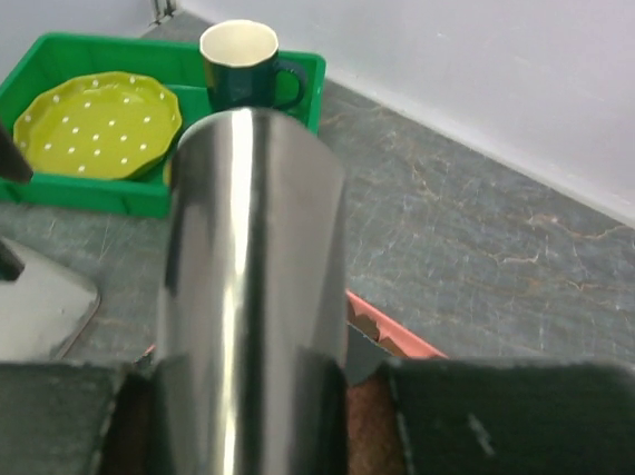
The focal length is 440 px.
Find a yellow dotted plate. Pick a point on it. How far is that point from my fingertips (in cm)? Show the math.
Where the fingertips would meet: pixel (270, 284), depth ≈ 14.9 cm
Yellow dotted plate: pixel (104, 125), depth ≈ 53.4 cm
Ahead = object depth - fingertip depth = 53.4 - 14.9 = 38.5 cm
Right of the fingertips ≈ -21.0 cm
Down from the fingertips ≈ -14.2 cm
Distance = sqrt(ahead^2 + right^2 + down^2) = sqrt(38.5^2 + (-21.0)^2 + (-14.2)^2) = 46.1 cm
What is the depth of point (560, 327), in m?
0.400
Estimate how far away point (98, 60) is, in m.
0.573
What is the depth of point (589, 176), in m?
0.492
